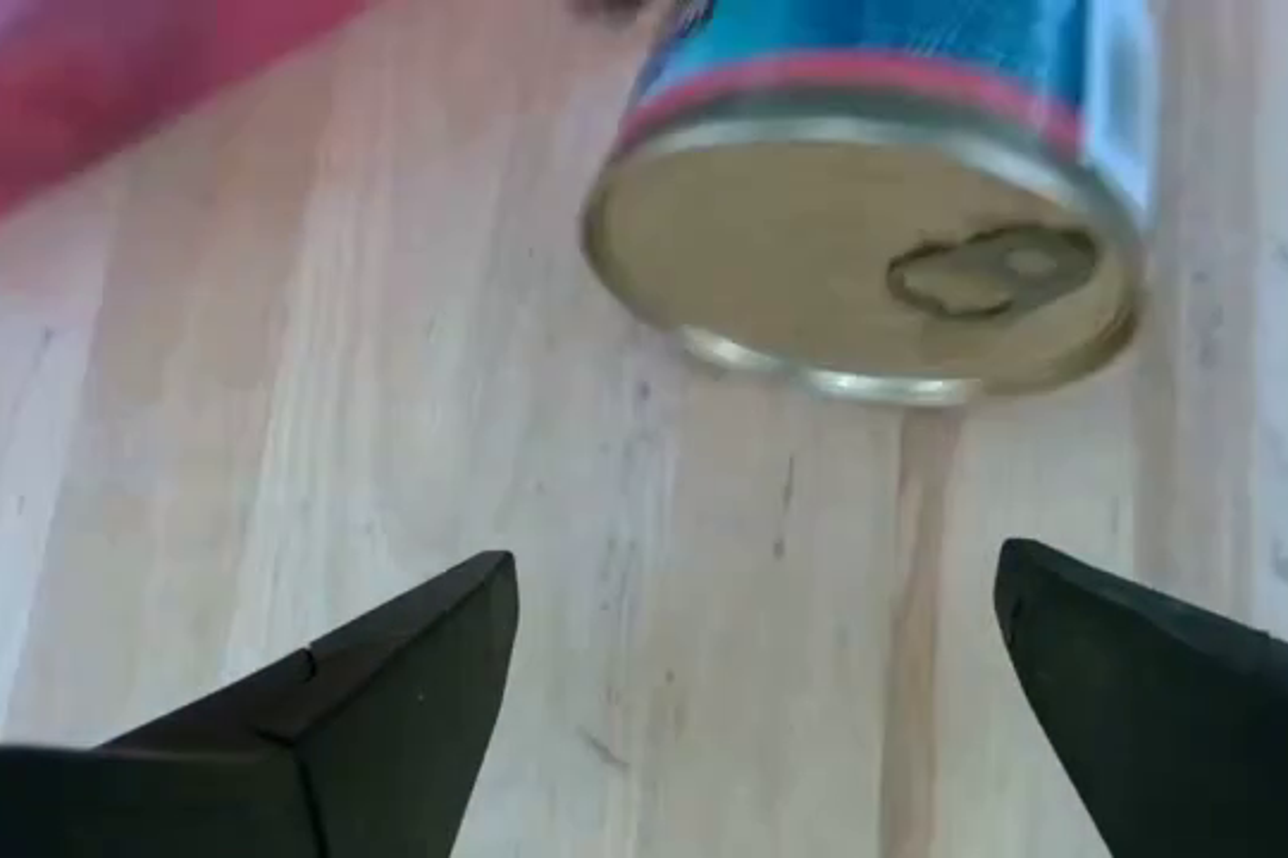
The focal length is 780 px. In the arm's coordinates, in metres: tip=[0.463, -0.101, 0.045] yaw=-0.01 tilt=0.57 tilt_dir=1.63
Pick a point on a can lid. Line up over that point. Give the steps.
Can lid: pixel (890, 260)
Going straight down, the gripper lands at: (742, 582)
Gap right in the image ≈ 0.020 m
Gap up in the image ≈ 0.042 m
Image right, in the arm's axes = (cos(yaw), sin(yaw)) = (cos(-0.01), sin(-0.01)) = (1.000, -0.010)
Image up, in the arm's axes = (-sin(yaw), cos(yaw)) = (0.010, 1.000)
Move = gap right × image right + gap up × image up = 0.020 × (1.000, -0.010) + 0.042 × (0.010, 1.000) = (0.020, 0.042) m
Goal = tip + move = (0.463, -0.101) + (0.020, 0.042) = (0.483, -0.059) m
Length of the move = √(0.020² + 0.042²) = 0.047 m
Lined up already (within 0.02 m)? 0.047 ≥ 0.02, so no
